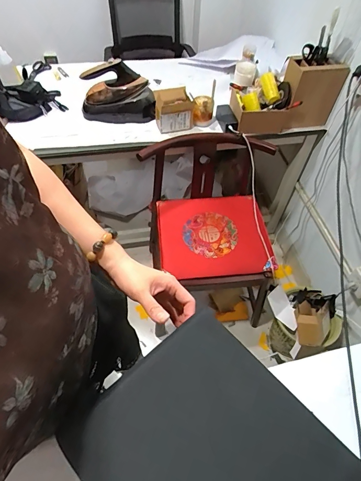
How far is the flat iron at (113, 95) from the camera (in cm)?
121.4
